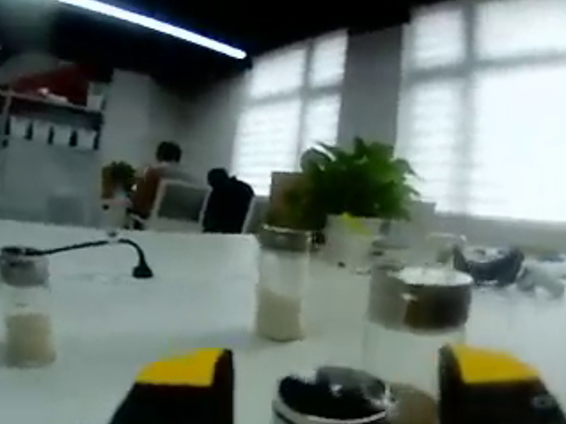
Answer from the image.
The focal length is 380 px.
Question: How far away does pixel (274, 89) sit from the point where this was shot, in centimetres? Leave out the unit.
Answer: 410.3

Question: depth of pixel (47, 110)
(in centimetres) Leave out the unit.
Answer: 410.4

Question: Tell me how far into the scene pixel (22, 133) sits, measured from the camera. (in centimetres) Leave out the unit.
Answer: 387.4

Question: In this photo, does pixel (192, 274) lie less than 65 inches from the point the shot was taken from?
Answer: Yep

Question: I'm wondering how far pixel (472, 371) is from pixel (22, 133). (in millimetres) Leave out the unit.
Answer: 5241

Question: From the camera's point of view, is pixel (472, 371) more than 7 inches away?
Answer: Nope

